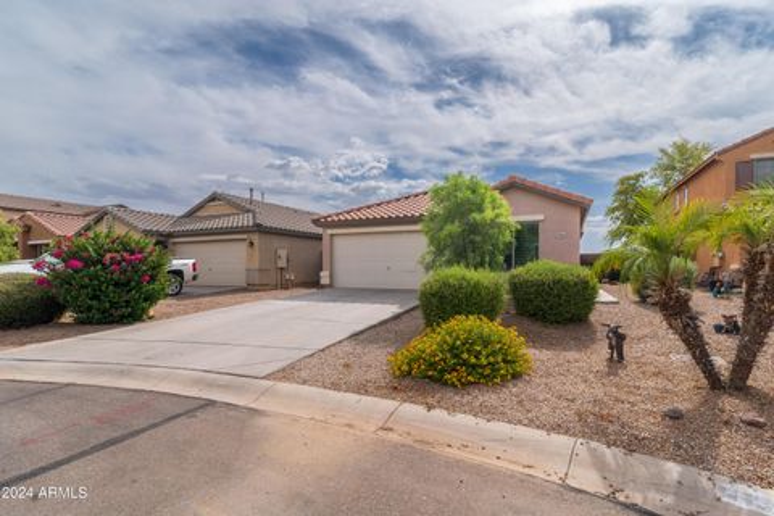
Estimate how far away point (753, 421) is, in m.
3.945
